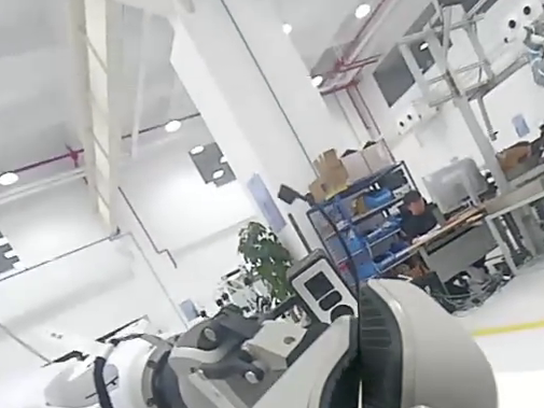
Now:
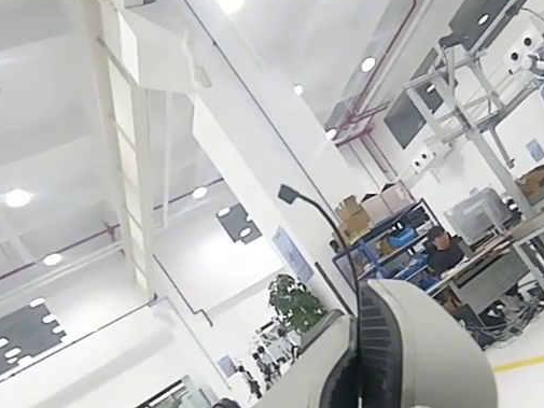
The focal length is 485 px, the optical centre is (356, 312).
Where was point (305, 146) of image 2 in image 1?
[289, 91]
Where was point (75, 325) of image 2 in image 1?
[30, 252]
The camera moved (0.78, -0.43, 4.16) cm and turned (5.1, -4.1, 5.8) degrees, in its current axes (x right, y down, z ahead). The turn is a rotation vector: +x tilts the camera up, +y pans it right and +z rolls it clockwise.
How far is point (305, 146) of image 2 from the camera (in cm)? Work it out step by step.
Match in image 1: (289, 91)
Lens distortion: small
With the camera's turn undone = (289, 91) rotated by (-5.1, 4.1, -5.8) degrees = (307, 149)
Disparity in y = 149 − 146 = 3 px, too small to triangulate
Depth by eye ≈ 366.0 cm
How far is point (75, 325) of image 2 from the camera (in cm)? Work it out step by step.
Match in image 1: (30, 252)
Lens distortion: small
With the camera's turn undone = (30, 252) rotated by (-5.1, 4.1, -5.8) degrees = (77, 327)
Disparity in x = 77 − 75 = 2 px, too small to triangulate
Depth by eye ≈ 585.3 cm
